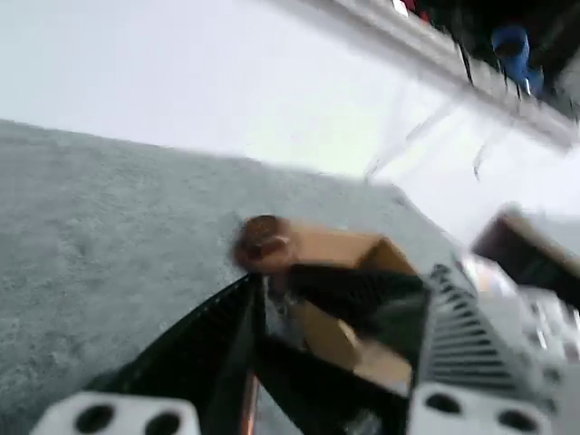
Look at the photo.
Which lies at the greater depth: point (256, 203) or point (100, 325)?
point (256, 203)
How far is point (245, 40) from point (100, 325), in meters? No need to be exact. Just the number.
0.35
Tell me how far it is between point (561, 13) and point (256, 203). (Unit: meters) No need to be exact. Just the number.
0.90
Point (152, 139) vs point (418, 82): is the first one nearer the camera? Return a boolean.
true
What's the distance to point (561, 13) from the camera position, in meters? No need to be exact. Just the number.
0.91
